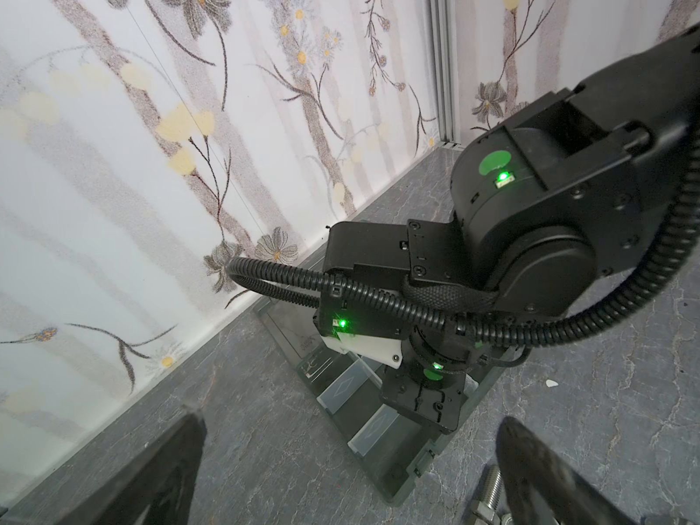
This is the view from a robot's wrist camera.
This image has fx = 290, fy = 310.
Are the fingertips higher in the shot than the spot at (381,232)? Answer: no
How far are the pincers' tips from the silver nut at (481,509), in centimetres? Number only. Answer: 30.6
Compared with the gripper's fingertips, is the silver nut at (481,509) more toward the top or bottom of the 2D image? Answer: bottom
